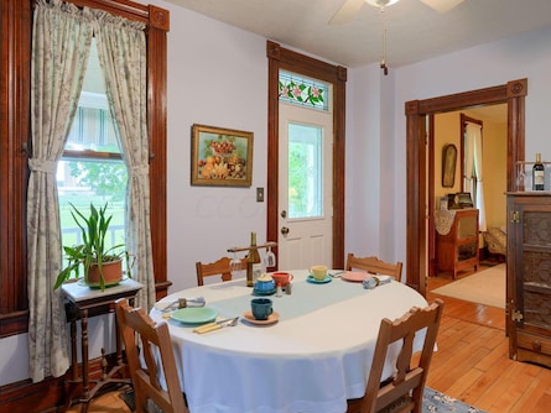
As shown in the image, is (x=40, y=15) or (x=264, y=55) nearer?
(x=40, y=15)

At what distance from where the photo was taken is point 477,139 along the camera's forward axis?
6498mm

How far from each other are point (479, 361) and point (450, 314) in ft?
3.60

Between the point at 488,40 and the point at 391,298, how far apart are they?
2.85 metres

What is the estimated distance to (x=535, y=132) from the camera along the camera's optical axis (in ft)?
10.6

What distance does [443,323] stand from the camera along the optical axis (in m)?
3.73

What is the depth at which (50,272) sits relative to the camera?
2.21 metres

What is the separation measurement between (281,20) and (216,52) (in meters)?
0.59

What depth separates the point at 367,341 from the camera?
1.38 meters

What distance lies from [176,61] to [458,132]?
4.97 metres

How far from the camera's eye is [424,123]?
13.5ft

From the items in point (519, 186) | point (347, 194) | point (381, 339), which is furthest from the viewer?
point (347, 194)

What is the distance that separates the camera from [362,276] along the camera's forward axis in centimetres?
225

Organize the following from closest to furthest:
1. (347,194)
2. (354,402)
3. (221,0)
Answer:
(354,402)
(221,0)
(347,194)

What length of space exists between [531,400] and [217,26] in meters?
3.52

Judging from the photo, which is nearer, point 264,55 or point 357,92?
point 264,55

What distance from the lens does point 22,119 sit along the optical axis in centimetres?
217

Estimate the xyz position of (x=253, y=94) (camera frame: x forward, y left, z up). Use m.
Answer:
(3.30, 0.20, 1.00)

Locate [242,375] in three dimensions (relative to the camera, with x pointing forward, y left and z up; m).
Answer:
(1.28, 0.12, -0.58)

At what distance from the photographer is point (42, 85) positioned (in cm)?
219

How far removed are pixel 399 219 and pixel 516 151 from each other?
1.34 metres

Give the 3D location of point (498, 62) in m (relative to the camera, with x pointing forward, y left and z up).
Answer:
(3.45, -2.07, 1.34)

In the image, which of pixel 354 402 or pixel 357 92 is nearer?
pixel 354 402
